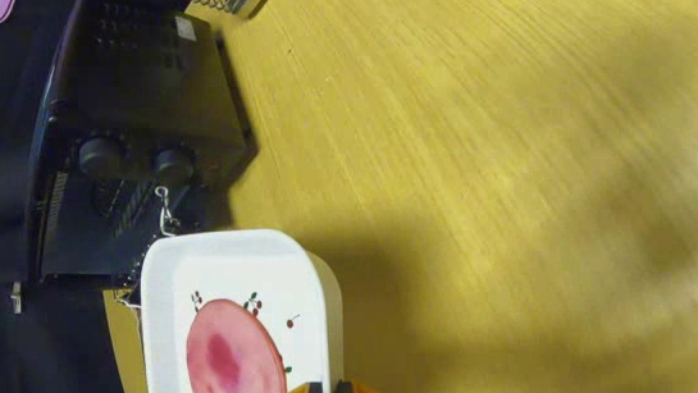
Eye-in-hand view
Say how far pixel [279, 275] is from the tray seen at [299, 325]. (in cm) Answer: 2.7 cm.
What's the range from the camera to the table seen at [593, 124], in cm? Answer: 18.6 cm.
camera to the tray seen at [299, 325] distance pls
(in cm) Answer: 16.9 cm.
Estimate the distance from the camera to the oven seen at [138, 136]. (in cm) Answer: 29.3 cm.
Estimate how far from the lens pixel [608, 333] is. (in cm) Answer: 17.2 cm.
